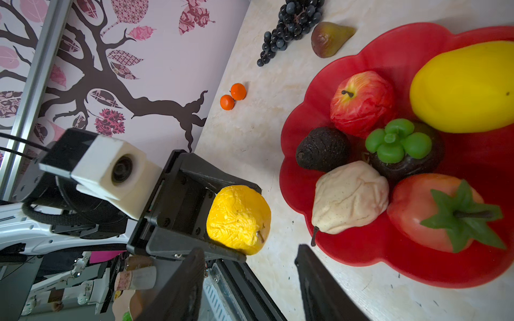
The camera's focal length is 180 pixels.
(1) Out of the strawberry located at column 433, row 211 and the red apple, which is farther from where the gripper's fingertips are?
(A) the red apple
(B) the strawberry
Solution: A
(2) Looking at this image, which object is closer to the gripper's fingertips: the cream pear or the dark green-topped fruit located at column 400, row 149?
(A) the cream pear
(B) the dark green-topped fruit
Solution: A
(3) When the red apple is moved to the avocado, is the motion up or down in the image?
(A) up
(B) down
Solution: B
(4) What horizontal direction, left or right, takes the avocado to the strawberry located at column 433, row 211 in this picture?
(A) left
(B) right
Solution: B
